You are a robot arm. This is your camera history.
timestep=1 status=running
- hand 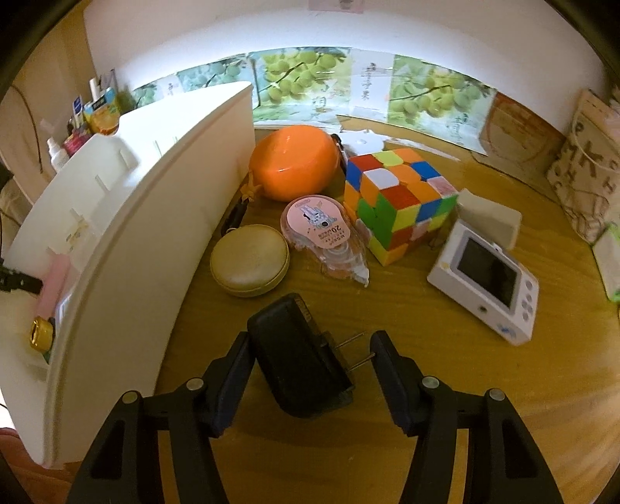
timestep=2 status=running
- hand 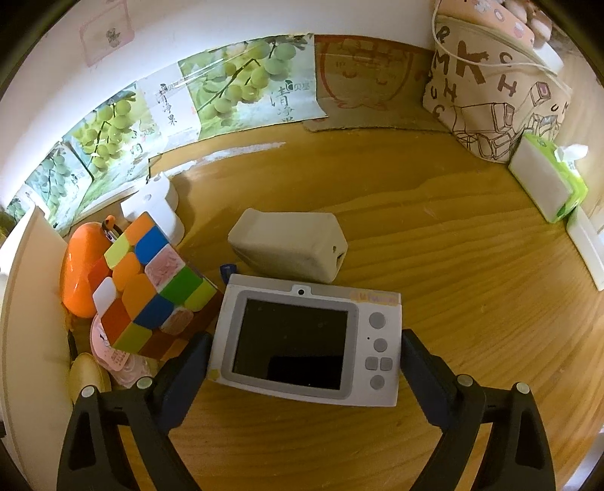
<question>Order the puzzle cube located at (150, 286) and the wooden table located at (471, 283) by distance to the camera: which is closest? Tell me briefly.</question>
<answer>The puzzle cube, by the look of it.</answer>
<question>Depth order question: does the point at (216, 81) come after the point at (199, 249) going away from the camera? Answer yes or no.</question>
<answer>Yes.</answer>
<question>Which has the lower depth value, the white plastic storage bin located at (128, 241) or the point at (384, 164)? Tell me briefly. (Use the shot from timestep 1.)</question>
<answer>Going with the white plastic storage bin located at (128, 241).</answer>
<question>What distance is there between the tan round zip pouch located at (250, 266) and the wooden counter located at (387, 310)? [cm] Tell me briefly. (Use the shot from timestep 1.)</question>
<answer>I'd say 9 centimetres.</answer>
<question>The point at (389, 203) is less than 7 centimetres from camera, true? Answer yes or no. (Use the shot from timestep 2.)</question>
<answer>No.</answer>
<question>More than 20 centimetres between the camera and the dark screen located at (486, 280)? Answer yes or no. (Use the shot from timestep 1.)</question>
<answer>No.</answer>
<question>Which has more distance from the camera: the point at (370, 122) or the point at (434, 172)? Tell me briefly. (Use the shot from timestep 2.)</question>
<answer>The point at (370, 122).</answer>
